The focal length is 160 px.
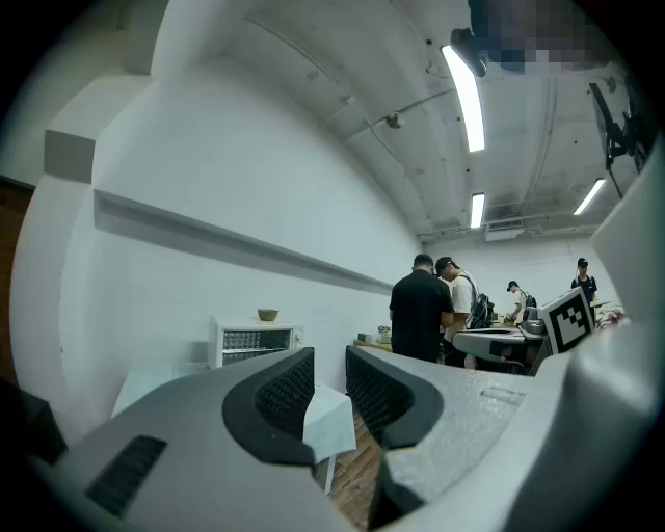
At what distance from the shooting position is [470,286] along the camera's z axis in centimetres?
101.4

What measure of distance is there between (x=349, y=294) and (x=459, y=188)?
281.5 centimetres

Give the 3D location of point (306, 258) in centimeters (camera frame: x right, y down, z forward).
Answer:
(-20.3, -6.2, 122.1)

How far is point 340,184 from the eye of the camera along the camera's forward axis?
5.081 ft

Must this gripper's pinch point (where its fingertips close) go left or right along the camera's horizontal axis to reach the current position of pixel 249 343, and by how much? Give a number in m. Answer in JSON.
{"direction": "left", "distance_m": 0.478}

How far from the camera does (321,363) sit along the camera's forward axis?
1.32m

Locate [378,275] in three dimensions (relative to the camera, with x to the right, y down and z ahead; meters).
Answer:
(0.585, 0.122, 1.917)

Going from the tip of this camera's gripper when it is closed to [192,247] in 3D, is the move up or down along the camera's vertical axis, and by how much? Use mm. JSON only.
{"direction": "up", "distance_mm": 159}

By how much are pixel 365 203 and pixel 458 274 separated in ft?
4.35

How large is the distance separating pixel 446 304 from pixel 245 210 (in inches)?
58.47

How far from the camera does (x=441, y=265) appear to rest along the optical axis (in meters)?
1.35

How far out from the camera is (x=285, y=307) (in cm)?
113.7

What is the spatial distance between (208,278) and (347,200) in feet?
4.74

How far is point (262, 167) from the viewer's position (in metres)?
0.93

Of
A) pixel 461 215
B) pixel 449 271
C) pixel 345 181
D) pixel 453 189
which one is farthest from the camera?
pixel 461 215

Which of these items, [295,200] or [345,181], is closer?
[295,200]

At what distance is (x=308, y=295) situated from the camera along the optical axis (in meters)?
1.30

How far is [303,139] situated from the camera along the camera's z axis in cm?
123.3

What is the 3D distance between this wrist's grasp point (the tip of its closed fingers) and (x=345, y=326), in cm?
161.5

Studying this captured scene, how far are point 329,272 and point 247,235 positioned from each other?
861 mm

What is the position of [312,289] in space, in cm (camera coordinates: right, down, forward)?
(-17.0, 20.2, 134.3)

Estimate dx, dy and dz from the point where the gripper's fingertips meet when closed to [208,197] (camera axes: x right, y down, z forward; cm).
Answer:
(-67.2, -42.1, 57.0)

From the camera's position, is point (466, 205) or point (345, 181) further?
point (466, 205)

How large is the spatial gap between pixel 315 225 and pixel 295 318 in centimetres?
75.3

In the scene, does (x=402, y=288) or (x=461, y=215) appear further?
(x=461, y=215)

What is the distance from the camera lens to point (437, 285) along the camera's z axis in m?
1.05

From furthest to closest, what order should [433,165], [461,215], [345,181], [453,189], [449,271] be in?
[461,215], [453,189], [433,165], [345,181], [449,271]
